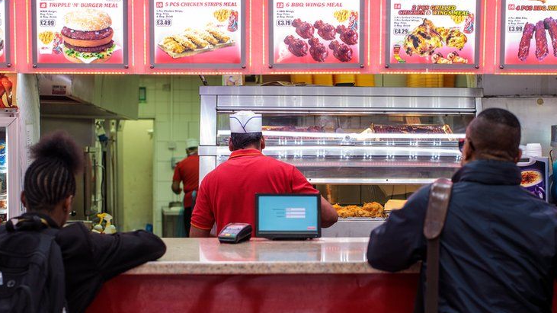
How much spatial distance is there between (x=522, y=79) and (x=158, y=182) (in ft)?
19.7

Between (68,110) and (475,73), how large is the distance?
13.6 feet

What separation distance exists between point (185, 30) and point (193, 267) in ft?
6.05

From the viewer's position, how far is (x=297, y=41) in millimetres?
3564

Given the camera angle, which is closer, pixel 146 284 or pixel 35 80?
pixel 146 284

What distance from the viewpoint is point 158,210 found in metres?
9.13

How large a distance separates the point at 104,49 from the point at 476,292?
2639mm

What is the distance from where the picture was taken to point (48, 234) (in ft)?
5.89

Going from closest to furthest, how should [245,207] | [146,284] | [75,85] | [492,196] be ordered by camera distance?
[492,196], [146,284], [245,207], [75,85]

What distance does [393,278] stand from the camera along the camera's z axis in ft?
7.23

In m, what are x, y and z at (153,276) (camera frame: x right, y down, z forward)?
(-0.45, 0.44, 2.20)

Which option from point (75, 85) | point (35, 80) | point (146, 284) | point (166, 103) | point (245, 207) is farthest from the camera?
point (166, 103)

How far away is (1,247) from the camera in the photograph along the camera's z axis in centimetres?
173

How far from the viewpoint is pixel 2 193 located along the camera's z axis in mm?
4183

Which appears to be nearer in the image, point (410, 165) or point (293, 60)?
point (293, 60)

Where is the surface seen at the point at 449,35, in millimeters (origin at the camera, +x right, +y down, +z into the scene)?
(1046, -739, 3602)

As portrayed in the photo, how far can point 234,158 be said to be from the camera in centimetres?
324

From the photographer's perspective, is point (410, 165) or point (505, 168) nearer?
point (505, 168)

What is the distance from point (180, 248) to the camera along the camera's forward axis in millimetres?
2439

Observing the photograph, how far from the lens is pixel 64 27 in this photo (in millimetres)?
3572

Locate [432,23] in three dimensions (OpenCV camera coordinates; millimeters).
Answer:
(937, -807, 3598)

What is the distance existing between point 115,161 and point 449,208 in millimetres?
7764

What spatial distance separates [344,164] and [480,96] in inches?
43.9
